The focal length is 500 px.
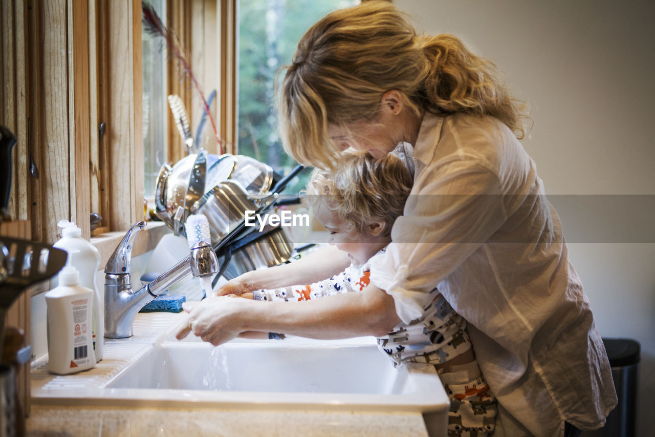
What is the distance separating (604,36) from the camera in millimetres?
1785

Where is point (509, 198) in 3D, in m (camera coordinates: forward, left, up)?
(0.78, -0.28, 0.03)

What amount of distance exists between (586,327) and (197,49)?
2007mm

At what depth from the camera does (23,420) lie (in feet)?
1.72

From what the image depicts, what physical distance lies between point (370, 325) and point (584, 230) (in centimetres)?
139

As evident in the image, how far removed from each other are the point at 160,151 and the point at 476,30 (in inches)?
52.2

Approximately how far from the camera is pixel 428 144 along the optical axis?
31.5 inches

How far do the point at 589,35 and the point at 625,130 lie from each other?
1.19 ft

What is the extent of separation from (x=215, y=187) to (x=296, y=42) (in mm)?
644

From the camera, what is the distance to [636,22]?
5.81 ft

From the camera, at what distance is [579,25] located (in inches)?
70.6

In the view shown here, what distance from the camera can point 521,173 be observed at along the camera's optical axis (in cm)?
79

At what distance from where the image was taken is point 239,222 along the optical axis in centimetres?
141

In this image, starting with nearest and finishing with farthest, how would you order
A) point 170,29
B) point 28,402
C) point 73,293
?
point 28,402
point 73,293
point 170,29

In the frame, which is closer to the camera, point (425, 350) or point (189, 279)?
point (425, 350)

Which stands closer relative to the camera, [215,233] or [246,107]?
[215,233]

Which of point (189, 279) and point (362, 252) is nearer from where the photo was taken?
point (362, 252)

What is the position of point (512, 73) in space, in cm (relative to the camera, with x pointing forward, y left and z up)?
(186, -69, 54)

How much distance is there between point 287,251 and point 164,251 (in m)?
0.40

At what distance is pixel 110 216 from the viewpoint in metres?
1.37

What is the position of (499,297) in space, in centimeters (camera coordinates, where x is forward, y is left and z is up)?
(84, -29, -13)

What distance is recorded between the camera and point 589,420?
892mm

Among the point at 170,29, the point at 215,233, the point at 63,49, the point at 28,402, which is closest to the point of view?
the point at 28,402
